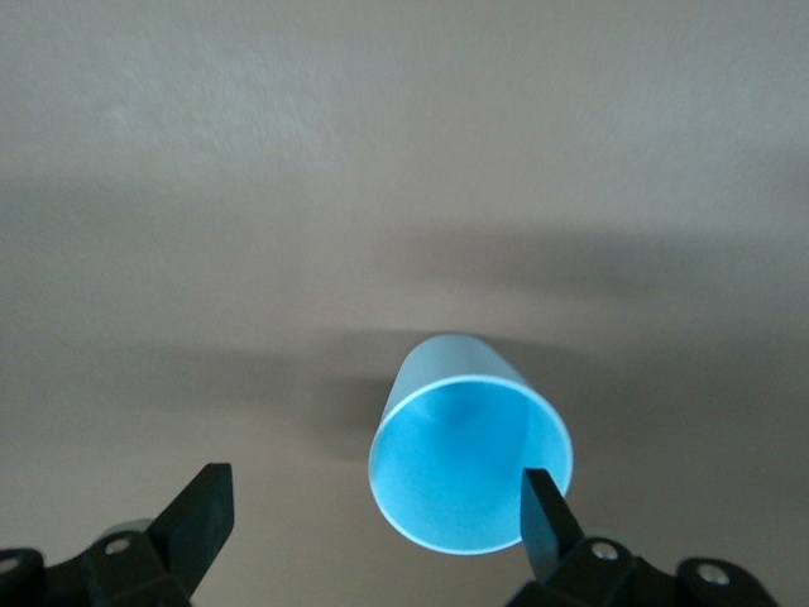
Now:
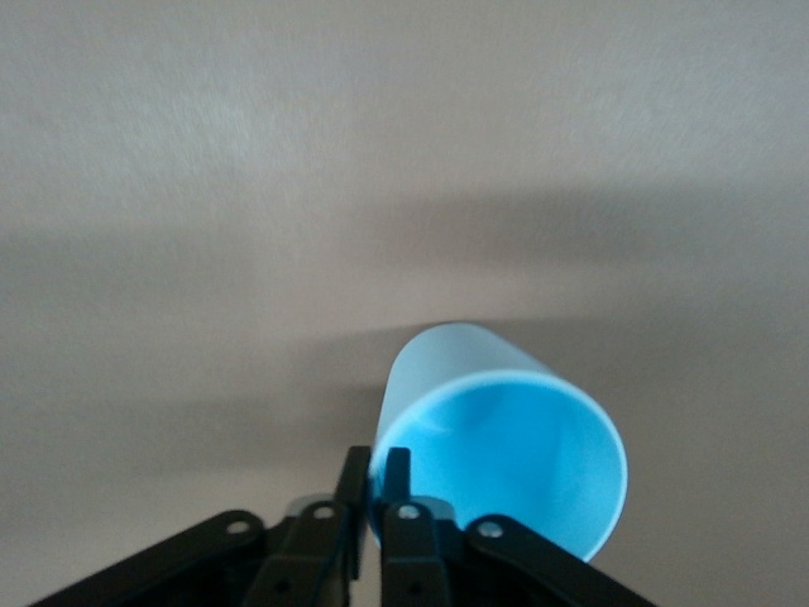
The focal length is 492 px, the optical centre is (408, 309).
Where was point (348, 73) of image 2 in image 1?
[406, 118]
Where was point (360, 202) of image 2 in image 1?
[398, 223]
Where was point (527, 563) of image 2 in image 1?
on the gripper
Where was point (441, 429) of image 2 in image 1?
[432, 418]
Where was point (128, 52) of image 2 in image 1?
[232, 73]
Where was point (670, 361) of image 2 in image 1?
[633, 393]
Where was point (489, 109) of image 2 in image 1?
[516, 164]
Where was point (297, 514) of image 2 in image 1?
on the gripper
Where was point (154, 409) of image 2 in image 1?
[196, 365]
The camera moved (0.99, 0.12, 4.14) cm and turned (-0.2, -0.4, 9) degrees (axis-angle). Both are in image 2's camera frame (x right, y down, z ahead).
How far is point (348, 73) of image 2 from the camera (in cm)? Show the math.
In image 1: (406, 118)
Lens distortion: small
Without the rotation = (406, 118) rotated by (0.2, 0.4, -9) degrees = (379, 118)
Disparity in y = 118 - 73 = 45 px
Pixels from centre = 118 - 309 = -191 px
Depth = (focal length · move down - pixels from centre · move ahead) / disparity = (492 · 0.12 - (-191) · 4.14) / 45 = (59.04 - (-790.74)) / 45 = 849.78 / 45 = 18.9 cm
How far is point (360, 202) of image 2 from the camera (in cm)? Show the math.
In image 1: (398, 223)
Lens distortion: small
Without the rotation = (398, 223) rotated by (0.2, 0.4, -9) degrees = (388, 224)
Disparity in x = 388 - 360 = 28 px
Pixels from centre = 388 - 408 = -20 px
Depth = (focal length · move right - pixels from centre · move ahead) / disparity = (492 · 0.99 - (-20) · 4.14) / 28 = (487.08 - (-82.8)) / 28 = 569.88 / 28 = 20.4 cm
